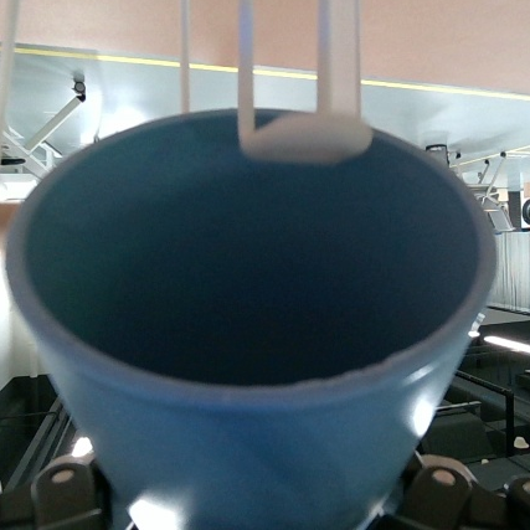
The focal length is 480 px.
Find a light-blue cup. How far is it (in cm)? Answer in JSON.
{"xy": [256, 432], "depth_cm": 7.3}
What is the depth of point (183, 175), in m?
0.129
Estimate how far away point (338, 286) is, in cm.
14.5
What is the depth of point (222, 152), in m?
0.130
